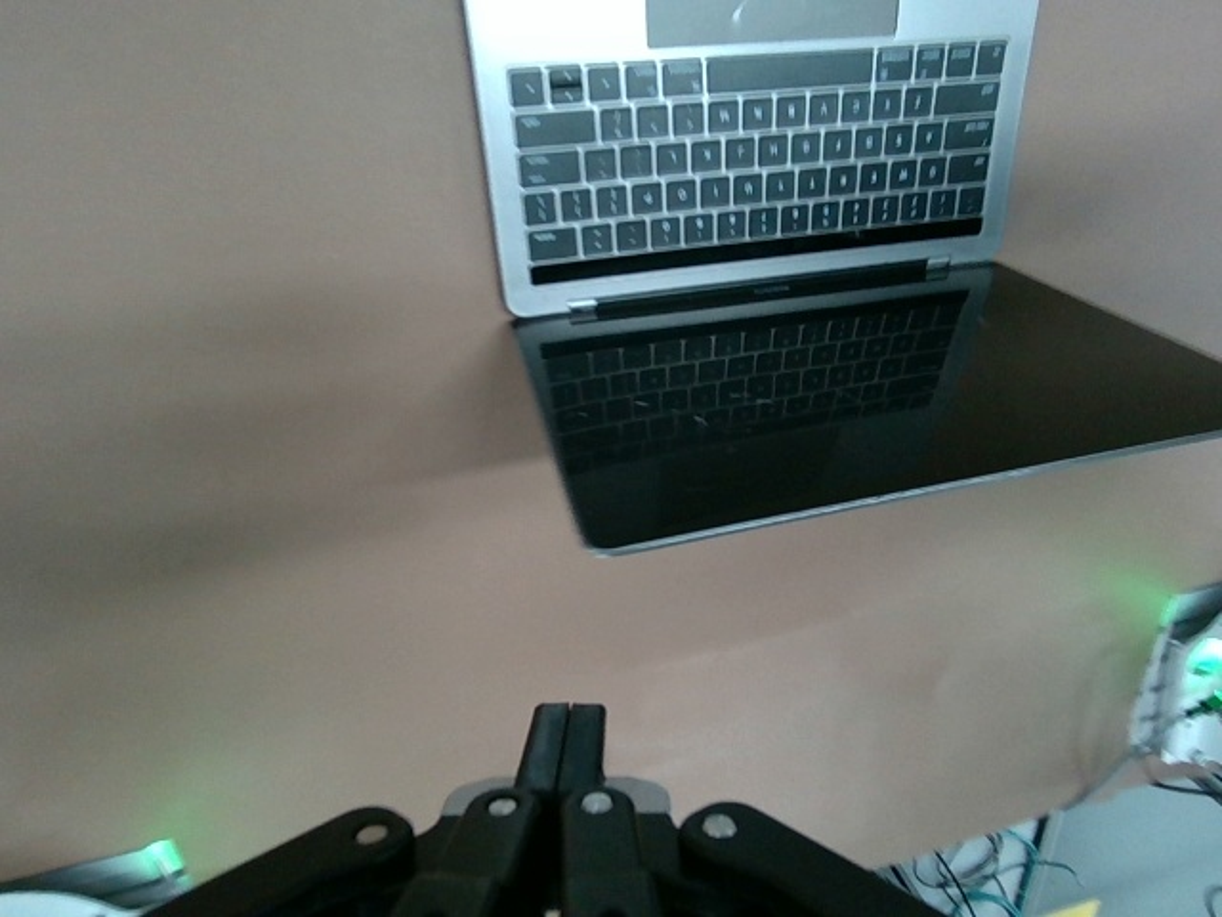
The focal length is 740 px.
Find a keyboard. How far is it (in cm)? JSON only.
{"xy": [694, 161], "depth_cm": 38.5}
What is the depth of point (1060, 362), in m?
0.324
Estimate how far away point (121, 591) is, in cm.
41.6
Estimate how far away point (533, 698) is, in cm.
52.1
